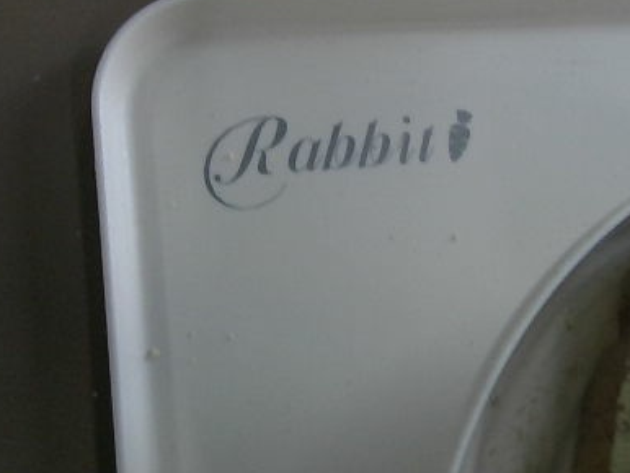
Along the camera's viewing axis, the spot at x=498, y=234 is 243 millimetres out.
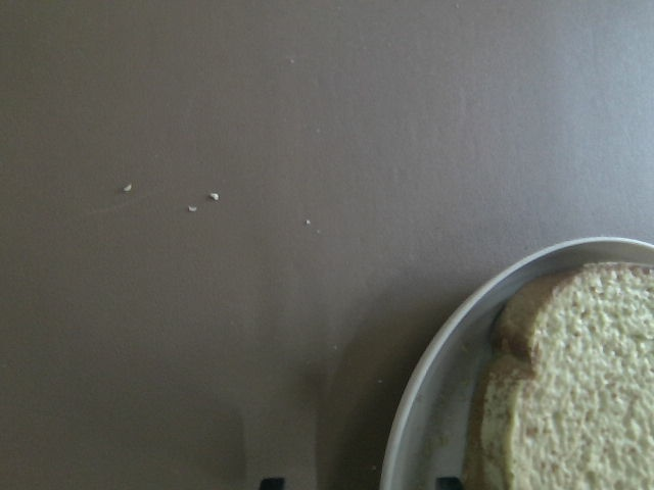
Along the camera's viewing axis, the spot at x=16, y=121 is 150 millimetres out.
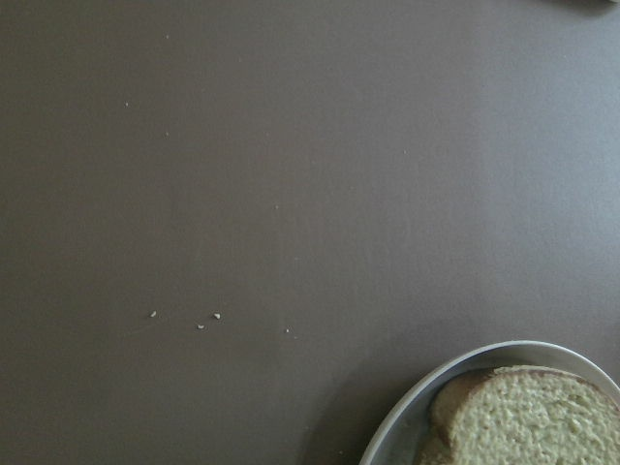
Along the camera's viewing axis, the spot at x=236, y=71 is 229 millimetres out.
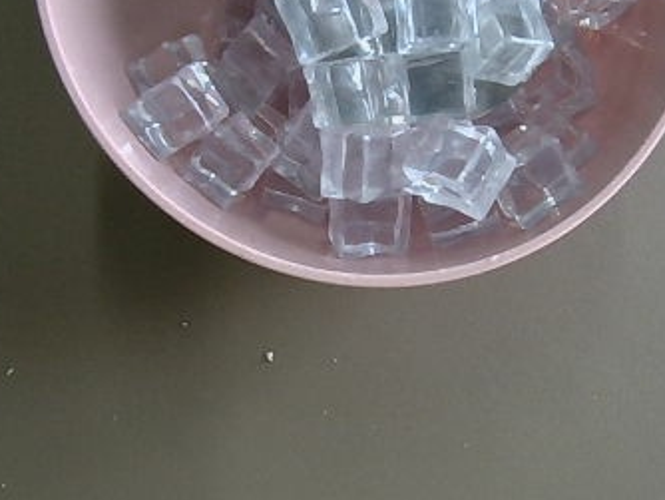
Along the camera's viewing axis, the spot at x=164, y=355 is 357 millimetres out.
